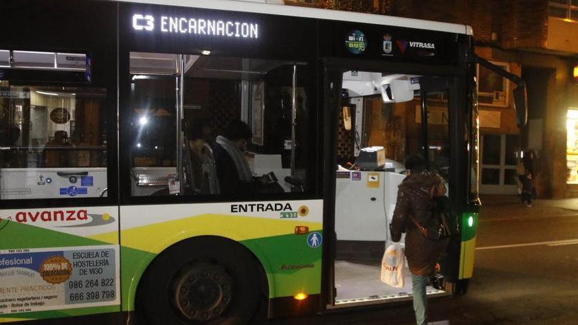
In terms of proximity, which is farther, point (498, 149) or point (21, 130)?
point (498, 149)

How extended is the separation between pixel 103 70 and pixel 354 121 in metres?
4.47

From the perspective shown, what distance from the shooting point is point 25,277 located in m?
4.18

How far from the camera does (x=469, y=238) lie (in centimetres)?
568

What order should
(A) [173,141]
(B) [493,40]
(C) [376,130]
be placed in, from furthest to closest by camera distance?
(B) [493,40] → (C) [376,130] → (A) [173,141]

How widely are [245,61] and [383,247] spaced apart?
12.5 ft

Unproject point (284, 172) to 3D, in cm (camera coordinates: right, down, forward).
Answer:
(-4, 11, 554)

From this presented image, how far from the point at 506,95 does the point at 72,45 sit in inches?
697

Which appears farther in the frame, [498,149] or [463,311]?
[498,149]

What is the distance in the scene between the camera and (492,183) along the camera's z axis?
2021cm

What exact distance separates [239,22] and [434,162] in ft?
9.49

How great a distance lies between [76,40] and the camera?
14.0ft

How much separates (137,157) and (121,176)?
25 cm

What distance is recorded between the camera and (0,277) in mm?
4130

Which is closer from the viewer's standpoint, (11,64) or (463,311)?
(11,64)

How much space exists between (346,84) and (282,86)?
8.12 ft

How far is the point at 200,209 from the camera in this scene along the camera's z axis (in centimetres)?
457

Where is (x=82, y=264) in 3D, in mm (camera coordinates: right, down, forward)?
(-1706, 839, 4319)

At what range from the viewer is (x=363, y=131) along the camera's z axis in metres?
8.04

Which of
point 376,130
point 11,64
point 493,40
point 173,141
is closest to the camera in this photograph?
point 11,64

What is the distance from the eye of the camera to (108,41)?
435cm

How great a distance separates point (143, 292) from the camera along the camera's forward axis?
15.0 feet

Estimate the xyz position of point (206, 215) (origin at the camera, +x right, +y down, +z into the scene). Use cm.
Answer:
(-72, 46, 459)
